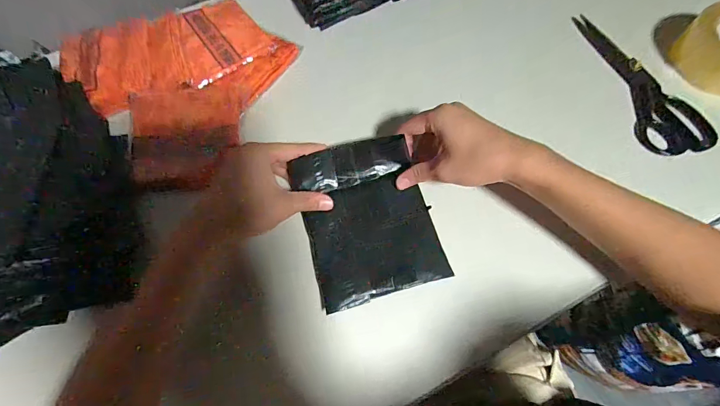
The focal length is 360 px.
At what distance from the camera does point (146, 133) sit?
440 mm

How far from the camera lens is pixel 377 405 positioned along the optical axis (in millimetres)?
336

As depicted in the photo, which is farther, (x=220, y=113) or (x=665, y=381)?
(x=665, y=381)

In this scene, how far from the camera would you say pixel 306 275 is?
380mm

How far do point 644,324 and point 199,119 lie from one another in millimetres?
861

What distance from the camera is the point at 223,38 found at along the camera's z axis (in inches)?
18.84

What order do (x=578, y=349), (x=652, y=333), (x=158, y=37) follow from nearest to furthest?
(x=158, y=37) → (x=652, y=333) → (x=578, y=349)

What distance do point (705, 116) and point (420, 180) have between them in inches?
14.56

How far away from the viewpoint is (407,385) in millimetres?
340

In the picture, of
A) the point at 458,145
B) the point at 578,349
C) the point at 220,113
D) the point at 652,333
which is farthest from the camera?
the point at 578,349

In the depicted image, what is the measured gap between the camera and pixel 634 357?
74.6cm

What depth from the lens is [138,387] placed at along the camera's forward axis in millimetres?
303

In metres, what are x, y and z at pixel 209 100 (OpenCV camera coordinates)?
(-0.183, -0.124, 0.448)

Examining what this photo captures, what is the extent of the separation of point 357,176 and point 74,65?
38.8 cm

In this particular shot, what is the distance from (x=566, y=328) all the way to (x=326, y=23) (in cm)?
90.4

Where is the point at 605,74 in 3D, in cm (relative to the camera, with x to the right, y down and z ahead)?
(33.9, -17.6, 49.8)

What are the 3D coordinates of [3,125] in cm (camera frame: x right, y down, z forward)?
(-41.2, -8.9, 42.9)

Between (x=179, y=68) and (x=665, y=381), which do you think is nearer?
(x=179, y=68)

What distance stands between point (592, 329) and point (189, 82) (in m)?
0.962

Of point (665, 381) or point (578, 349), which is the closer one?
point (665, 381)

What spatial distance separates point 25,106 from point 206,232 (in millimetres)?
280

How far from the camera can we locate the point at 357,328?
352mm

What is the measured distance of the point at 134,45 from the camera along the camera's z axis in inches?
19.02
